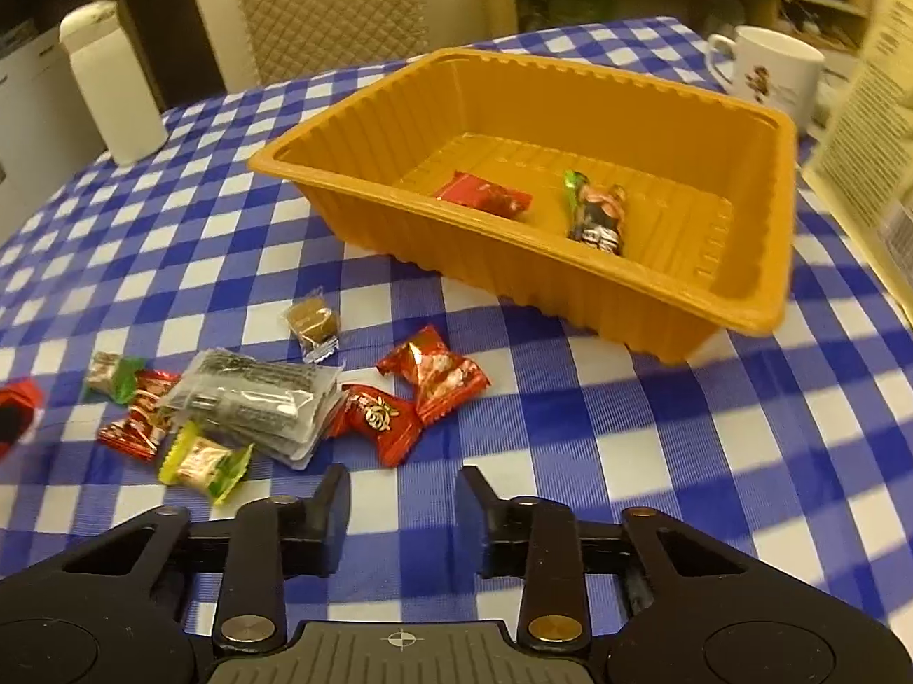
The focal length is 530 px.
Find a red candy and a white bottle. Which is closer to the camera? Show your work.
Red candy: pixel (443, 377), depth ~ 22.1 cm
White bottle: pixel (104, 61), depth ~ 40.8 cm
Comparison: 22.1 < 40.8
Answer: red candy
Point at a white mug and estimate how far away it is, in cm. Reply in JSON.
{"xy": [778, 71], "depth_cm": 29.3}
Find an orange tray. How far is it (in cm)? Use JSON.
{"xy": [703, 166], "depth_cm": 28.9}
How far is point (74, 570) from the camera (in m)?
0.065
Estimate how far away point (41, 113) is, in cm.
187.9
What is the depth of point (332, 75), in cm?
53.0
